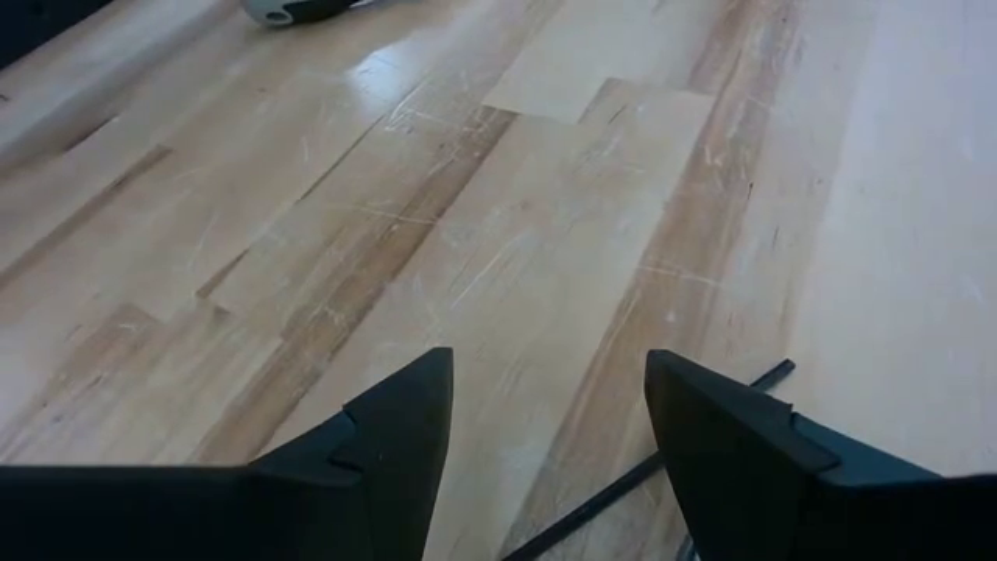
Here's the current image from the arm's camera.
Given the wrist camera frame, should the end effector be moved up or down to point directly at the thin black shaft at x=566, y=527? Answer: Shift down, then it points at the thin black shaft at x=566, y=527.
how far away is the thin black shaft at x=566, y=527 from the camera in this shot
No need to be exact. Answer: It's 5 inches away.
